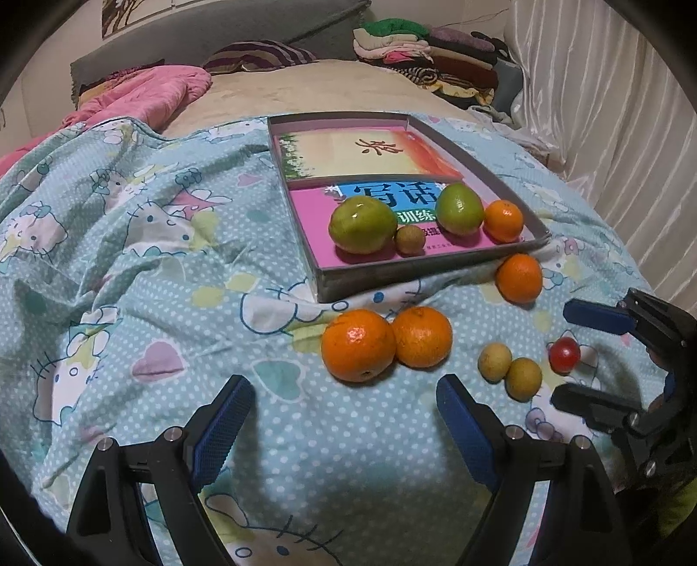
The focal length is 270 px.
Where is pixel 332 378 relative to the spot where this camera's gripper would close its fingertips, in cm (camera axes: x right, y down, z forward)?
(-0.7, 0.4, 0.7)

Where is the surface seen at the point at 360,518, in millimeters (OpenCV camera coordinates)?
(6, 97, 93)

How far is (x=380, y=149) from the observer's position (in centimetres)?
28.2

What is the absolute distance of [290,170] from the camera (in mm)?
237

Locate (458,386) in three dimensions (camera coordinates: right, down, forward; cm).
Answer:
(4.7, 3.4, 10.0)

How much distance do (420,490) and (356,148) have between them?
0.327 metres

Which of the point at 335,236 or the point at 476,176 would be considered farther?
the point at 476,176

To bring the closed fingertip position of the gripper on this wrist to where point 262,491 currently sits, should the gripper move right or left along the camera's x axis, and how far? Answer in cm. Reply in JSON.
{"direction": "left", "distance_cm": 3.8}

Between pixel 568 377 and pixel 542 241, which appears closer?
pixel 568 377

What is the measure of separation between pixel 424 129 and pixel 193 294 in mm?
379

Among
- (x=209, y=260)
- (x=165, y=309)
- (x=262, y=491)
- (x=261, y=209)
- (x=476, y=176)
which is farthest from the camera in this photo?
(x=476, y=176)

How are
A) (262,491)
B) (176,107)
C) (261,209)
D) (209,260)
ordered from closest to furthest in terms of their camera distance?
(262,491)
(209,260)
(261,209)
(176,107)

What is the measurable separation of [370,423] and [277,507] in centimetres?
6.2

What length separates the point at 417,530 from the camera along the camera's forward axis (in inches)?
3.64

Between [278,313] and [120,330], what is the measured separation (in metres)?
0.124

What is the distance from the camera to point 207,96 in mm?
562

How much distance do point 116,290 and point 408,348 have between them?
0.218m

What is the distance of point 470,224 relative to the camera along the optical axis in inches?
7.54

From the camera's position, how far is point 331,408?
0.413 ft

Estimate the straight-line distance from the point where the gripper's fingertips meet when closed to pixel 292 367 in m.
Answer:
0.027

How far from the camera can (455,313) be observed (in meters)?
0.171

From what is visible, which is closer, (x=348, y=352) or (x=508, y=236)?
(x=348, y=352)

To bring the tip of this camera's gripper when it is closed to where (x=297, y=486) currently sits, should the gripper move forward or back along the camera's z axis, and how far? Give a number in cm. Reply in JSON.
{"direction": "back", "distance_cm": 3.4}

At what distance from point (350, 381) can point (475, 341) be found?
89mm

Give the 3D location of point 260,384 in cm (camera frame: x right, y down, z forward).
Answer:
(-3.9, 3.7, 11.5)

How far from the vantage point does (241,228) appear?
0.623ft

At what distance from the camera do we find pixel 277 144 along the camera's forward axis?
0.273m
